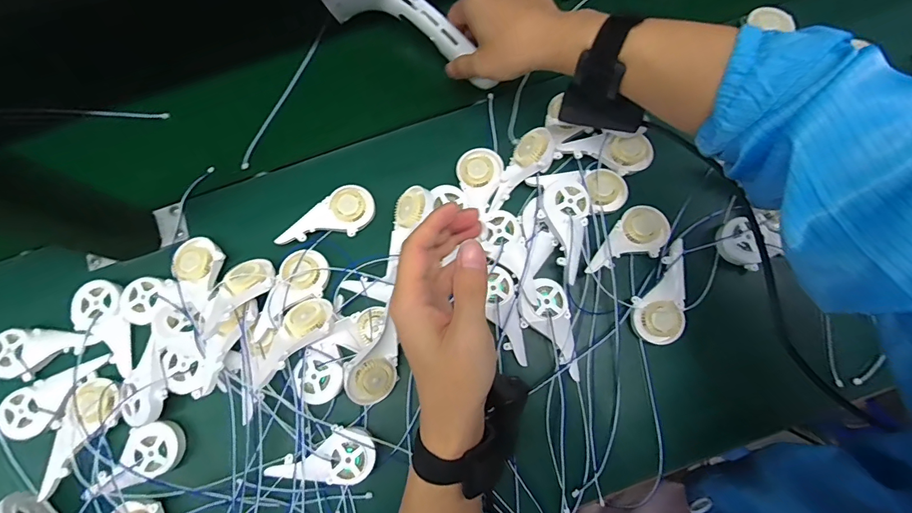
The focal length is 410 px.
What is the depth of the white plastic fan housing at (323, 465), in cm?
35.3
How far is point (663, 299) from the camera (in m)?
0.371
